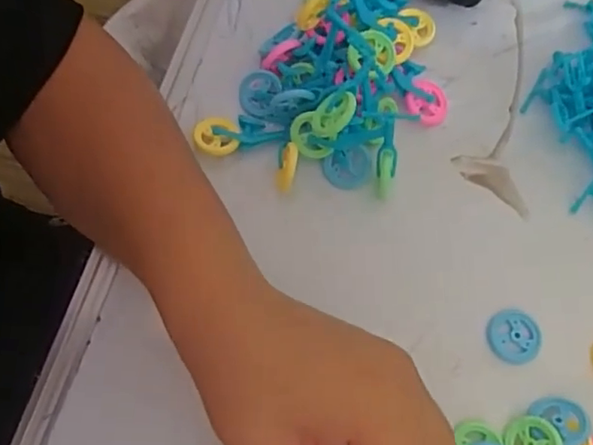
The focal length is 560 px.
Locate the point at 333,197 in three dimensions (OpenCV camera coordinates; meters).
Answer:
(0.025, -0.017, 0.379)

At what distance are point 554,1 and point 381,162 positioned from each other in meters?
0.195

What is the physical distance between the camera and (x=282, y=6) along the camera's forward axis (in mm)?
390

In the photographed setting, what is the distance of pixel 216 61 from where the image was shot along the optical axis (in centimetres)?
37.8

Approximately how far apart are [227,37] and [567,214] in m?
0.251

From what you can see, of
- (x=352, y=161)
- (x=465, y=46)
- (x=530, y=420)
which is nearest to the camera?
(x=530, y=420)

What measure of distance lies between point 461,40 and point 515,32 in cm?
3.8

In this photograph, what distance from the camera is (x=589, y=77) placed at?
0.344 metres

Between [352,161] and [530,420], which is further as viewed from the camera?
[352,161]

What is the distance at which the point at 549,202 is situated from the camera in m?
0.356

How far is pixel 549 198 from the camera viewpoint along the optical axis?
1.170 feet

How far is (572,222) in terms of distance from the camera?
353 mm

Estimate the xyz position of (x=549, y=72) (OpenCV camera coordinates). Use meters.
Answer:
(0.168, -0.099, 0.378)

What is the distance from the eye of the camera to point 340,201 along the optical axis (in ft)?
1.242

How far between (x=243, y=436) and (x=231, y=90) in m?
0.234

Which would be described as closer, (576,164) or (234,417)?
(234,417)

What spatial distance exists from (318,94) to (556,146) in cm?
15.5

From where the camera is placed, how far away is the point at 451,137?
0.372m

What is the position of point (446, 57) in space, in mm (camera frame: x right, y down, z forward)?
(103, -114, 392)

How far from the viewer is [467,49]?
0.393m

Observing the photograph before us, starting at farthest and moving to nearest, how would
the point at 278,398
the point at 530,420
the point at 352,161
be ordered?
the point at 352,161 → the point at 530,420 → the point at 278,398

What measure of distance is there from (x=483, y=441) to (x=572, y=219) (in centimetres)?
14.7

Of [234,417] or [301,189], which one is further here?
[301,189]
